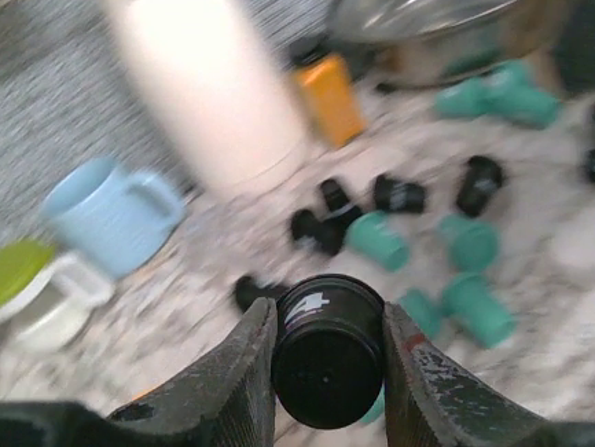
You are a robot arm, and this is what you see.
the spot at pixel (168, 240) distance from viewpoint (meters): 0.554
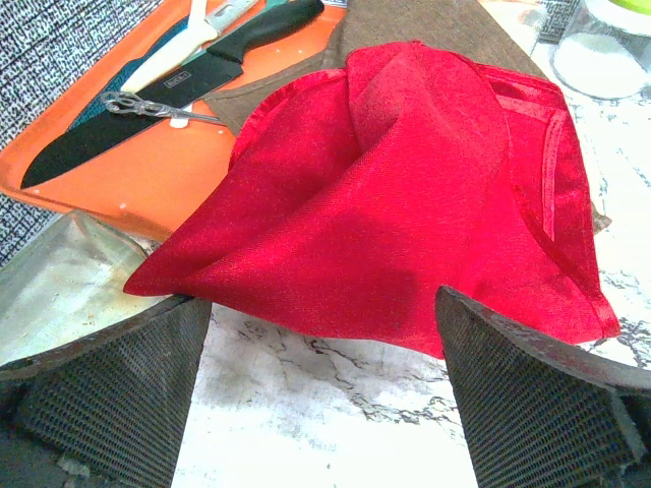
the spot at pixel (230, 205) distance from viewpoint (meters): 0.172
